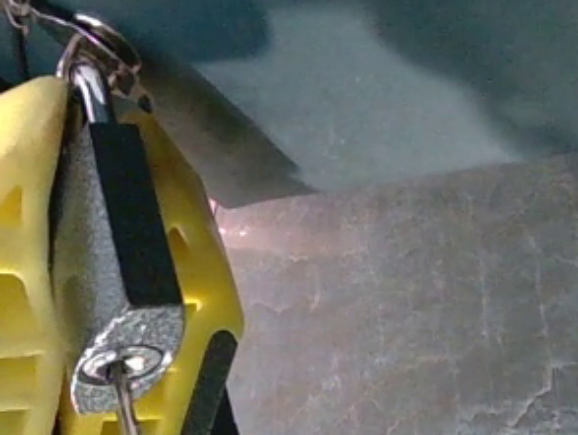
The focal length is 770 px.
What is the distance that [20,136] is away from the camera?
0.101m

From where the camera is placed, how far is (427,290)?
21.5cm

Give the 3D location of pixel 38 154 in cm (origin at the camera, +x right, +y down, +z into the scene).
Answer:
(-3.4, -0.9, 10.2)

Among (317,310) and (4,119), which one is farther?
(317,310)

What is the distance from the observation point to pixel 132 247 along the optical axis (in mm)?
92

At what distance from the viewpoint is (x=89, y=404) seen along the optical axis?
0.107 metres

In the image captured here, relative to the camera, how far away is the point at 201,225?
0.116 metres

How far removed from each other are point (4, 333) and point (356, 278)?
0.547ft

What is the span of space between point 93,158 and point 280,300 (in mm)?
249

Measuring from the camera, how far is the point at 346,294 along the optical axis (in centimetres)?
27.0

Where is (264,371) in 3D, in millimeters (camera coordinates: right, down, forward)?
(-12, 71, 355)

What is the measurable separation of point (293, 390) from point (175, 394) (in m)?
0.191

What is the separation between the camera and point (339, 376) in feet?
0.882

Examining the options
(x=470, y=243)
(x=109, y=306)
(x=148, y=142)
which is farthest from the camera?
(x=470, y=243)

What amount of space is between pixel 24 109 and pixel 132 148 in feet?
0.056

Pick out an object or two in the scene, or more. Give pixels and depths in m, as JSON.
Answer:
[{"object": "dark padlock", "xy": [124, 233], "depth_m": 0.093}]

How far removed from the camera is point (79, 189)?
10.0 centimetres

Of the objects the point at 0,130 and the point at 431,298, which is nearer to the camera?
the point at 0,130
